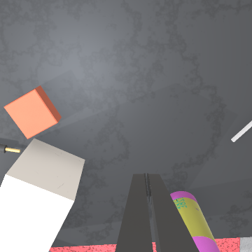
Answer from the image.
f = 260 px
<question>What distance is the bottle seen at (194, 221) from the camera at? I need it in m.</question>
<answer>Approx. 0.301 metres.</answer>
<question>Compared with the block seen at (33, 112), is the box seen at (32, 201) closer to the camera? True or false?</question>
<answer>True.</answer>
<question>Along the viewing direction, how far away is the surface at (59, 176)? I need it in m.</question>
<answer>Approx. 0.279 metres.</answer>
<question>0.65 metres — is the surface at (43, 169) closer than that to the camera? True or false?</question>
<answer>True.</answer>
<question>distance camera the surface at (97, 134)
I need it in m.</question>
<answer>Approx. 0.327 metres.</answer>
<question>I'd like the distance from the camera to the surface at (139, 128). I need it in m.</question>
<answer>Approx. 0.325 metres.</answer>
<question>Measure how far the box seen at (32, 201) and the bottle seen at (194, 221) are from each other. I need it in m.</question>
<answer>Approx. 0.183 metres.</answer>
<question>Of the surface at (131, 165) and the surface at (33, 164), is the latter farther from the camera? True or false?</question>
<answer>False.</answer>
